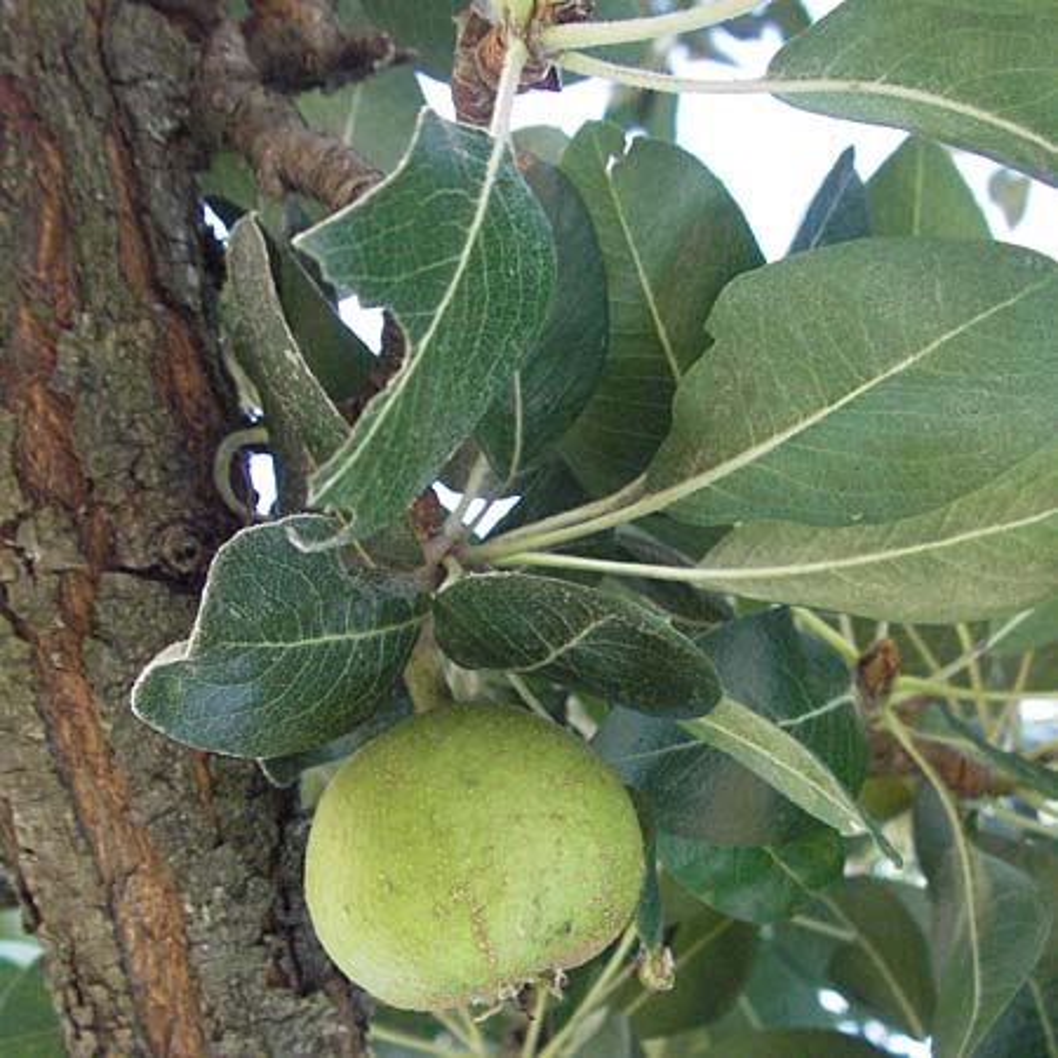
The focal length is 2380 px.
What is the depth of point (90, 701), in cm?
38.5
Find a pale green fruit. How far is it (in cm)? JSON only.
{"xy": [469, 856], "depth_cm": 35.1}
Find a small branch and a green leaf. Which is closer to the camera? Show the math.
Small branch: pixel (273, 128), depth ≈ 43.8 cm
Green leaf: pixel (443, 309), depth ≈ 33.5 cm
Comparison: 33.5 < 43.8
Closer to the camera: green leaf
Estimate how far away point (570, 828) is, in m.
0.356
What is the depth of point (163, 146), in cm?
43.6
